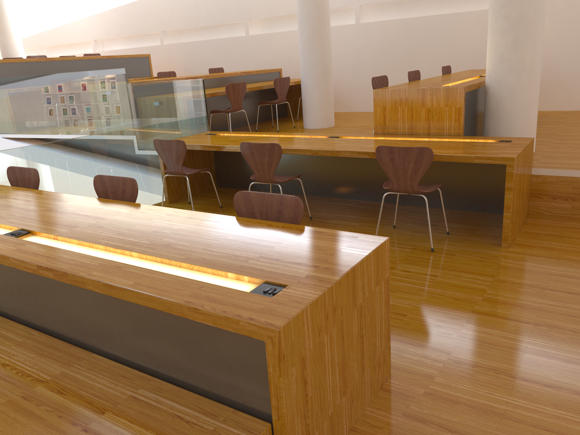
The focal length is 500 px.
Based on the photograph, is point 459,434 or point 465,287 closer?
point 459,434

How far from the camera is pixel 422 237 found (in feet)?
11.8

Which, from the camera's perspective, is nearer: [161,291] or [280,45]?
[161,291]

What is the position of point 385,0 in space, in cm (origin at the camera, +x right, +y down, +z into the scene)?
(145, -329, 762)

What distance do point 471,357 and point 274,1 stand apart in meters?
7.85

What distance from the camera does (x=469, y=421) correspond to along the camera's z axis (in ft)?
5.88

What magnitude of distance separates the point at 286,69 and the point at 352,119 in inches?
81.5

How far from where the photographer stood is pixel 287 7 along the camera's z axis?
8.53m

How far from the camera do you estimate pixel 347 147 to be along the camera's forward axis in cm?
385

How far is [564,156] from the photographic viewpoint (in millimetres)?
4100

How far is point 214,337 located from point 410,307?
1.43 metres

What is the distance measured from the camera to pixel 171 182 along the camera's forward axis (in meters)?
4.96

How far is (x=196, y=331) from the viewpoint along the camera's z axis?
1.51 m

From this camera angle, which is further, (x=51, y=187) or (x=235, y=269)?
(x=51, y=187)

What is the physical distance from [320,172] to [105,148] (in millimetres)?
1962

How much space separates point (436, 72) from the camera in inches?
296

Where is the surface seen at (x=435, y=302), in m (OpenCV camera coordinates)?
(0.77, 0.45, 2.66)

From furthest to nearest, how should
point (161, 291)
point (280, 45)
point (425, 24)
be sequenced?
1. point (280, 45)
2. point (425, 24)
3. point (161, 291)

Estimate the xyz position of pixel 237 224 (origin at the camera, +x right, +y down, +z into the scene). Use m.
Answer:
(-0.23, 0.03, 2.19)

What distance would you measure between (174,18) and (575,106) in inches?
288

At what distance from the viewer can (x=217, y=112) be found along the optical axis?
5.94 meters

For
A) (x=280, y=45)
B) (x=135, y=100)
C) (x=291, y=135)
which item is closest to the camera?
(x=291, y=135)

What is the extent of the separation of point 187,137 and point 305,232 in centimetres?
329
